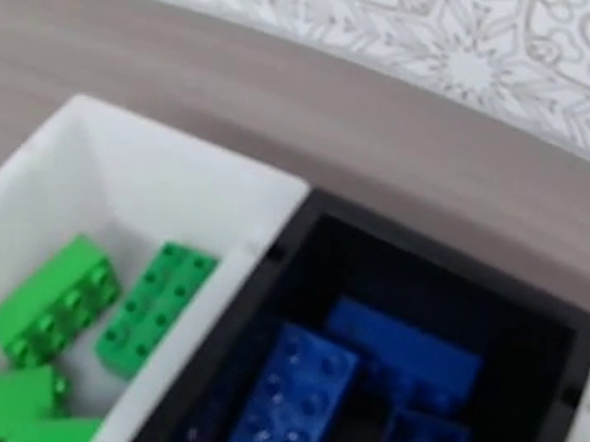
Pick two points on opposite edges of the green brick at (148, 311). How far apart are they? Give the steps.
True span ≈ 6.5 cm
Edges: (108, 367), (192, 250)
Span in the image = √((192 - 108)² + (367 - 250)²) = 144 px
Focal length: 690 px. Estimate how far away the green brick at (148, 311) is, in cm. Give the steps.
Depth = focal length × true span / span in the image = 690 × 6.5 / 144 = 31.1 cm
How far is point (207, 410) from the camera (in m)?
0.224
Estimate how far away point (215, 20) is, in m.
0.441
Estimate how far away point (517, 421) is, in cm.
25.4
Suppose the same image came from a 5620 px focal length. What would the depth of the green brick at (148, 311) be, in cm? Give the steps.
Depth = focal length × true span / span in the image = 5620 × 6.5 / 144 = 253.7 cm
